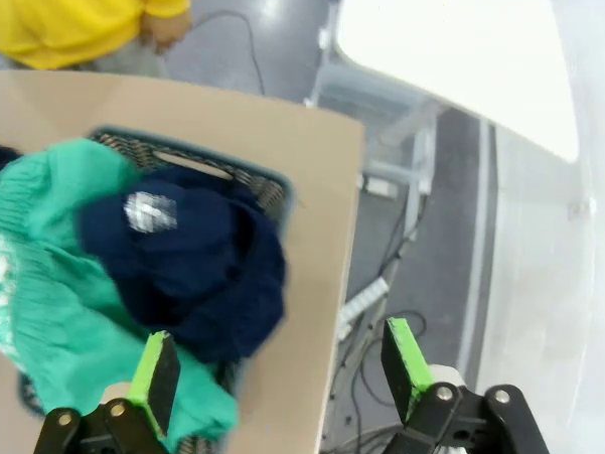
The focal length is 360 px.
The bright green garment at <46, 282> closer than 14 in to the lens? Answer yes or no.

Yes

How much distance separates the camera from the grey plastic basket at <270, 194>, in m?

I'd estimate 0.369 m.

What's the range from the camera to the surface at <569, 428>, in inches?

32.5 in, roughly.

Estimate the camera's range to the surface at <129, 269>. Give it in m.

Roughly 0.269 m.

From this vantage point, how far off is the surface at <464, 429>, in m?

It's 0.083 m away.

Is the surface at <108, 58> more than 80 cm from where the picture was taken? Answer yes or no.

No

